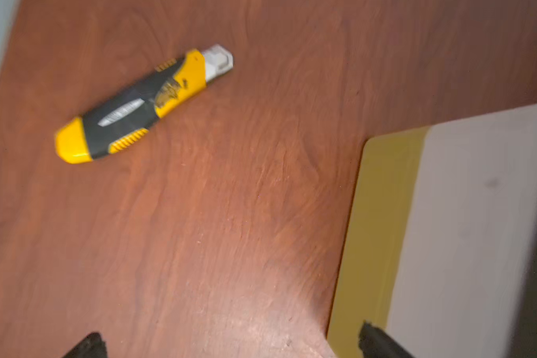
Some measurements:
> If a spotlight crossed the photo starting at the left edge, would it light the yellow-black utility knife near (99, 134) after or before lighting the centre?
before
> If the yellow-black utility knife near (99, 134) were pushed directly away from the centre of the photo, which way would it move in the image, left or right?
left
